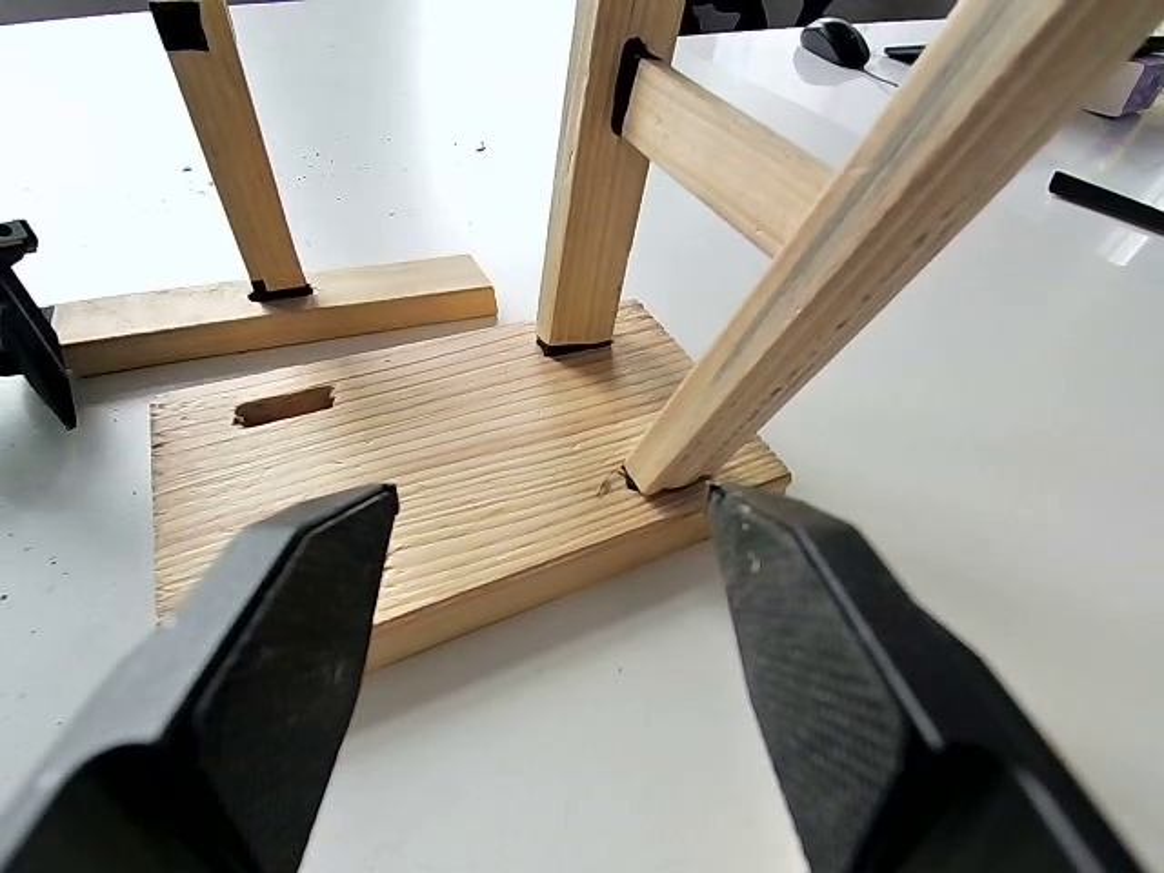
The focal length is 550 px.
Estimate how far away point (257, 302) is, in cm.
27.6
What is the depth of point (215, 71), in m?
0.211
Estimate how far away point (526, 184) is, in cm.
40.9
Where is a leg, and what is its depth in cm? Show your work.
Location: (601, 177)
Endpoints: (557, 165), (645, 182)
Span in pixels = sqrt((645 - 557)**2 + (182 - 165)**2) = 90 px
True span ~ 3.5 cm
Distance = focal length * true span / span in pixels = 550 * 3.5 / 90 = 21.4 cm
